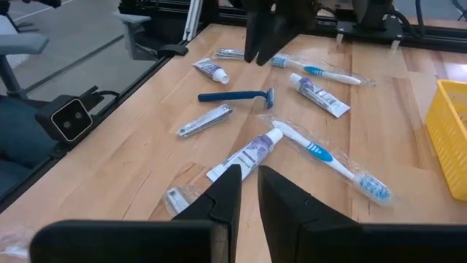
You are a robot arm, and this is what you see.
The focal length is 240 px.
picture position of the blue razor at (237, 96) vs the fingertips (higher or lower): higher
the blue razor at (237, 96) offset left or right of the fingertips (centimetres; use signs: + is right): -0.2
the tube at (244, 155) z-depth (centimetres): 27.1
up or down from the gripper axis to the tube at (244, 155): down
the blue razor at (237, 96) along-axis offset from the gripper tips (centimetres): 26.0
